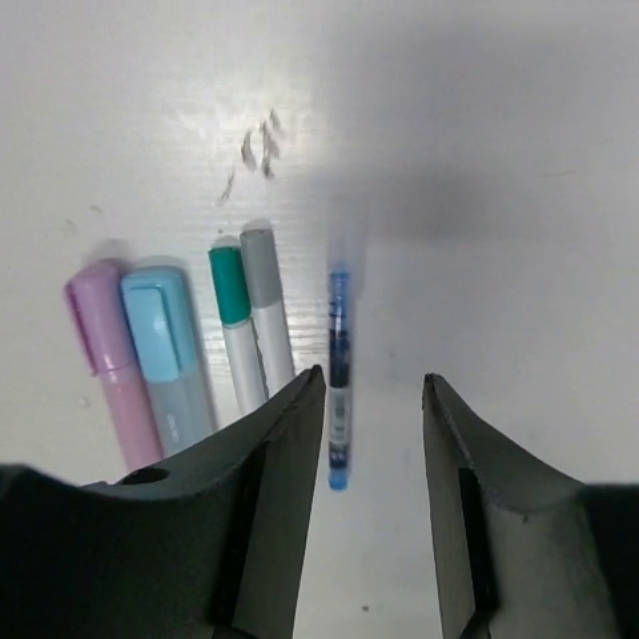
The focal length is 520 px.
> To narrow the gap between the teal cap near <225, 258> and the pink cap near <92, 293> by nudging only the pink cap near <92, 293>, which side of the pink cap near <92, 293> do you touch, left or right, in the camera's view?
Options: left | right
left
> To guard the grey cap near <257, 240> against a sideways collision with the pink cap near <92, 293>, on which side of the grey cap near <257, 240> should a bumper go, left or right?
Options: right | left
left
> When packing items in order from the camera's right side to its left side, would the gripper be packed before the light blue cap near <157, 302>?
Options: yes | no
yes
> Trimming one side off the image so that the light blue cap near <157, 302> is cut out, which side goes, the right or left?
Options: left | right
left
